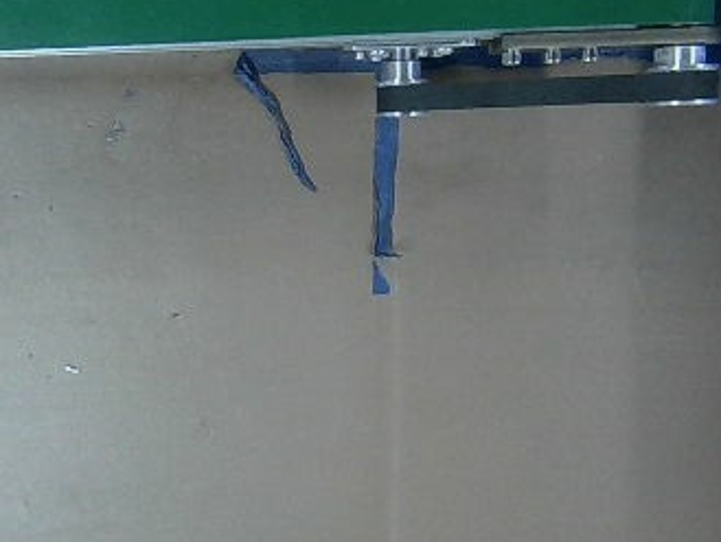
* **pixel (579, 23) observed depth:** 0.37 meters
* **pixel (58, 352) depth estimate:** 0.45 meters
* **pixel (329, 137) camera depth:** 0.45 meters
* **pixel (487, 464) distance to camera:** 0.47 meters
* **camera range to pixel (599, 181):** 0.46 meters
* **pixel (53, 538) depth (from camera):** 0.46 meters
